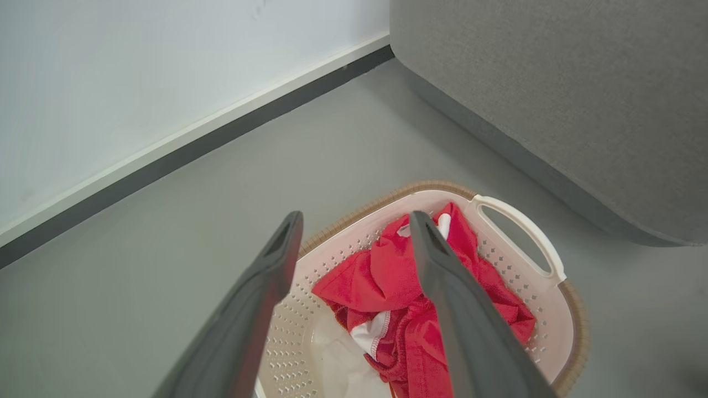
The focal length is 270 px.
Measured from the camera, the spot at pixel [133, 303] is 40.5 centimetres away.
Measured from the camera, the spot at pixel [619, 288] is 38.6 centimetres away.
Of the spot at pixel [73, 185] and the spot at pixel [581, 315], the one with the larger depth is the spot at pixel [73, 185].
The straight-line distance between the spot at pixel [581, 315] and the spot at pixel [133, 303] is 57.8 centimetres.
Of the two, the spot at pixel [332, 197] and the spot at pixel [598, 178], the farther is the spot at pixel [332, 197].
